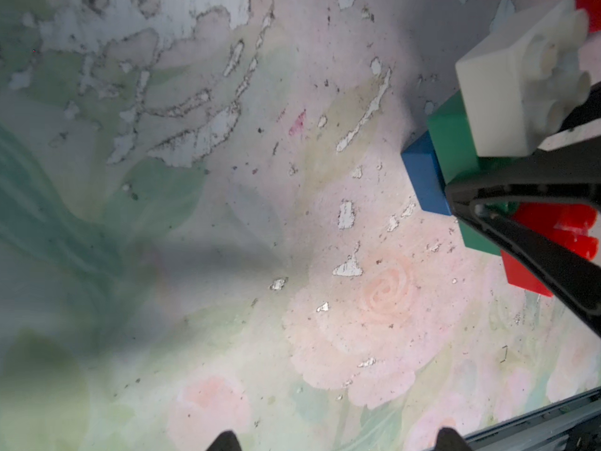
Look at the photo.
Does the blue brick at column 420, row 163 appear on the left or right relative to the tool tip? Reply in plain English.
Relative to the gripper, the blue brick at column 420, row 163 is on the right.
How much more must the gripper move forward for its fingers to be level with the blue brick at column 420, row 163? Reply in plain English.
Projected onto the approach axis, the distance from the fingertips to the blue brick at column 420, row 163 comes to 0.083 metres.
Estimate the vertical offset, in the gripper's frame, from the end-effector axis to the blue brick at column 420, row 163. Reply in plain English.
In the gripper frame, the vertical correction needed to align with the blue brick at column 420, row 163 is 0.057 metres up.
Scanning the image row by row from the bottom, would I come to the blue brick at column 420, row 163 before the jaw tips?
No.
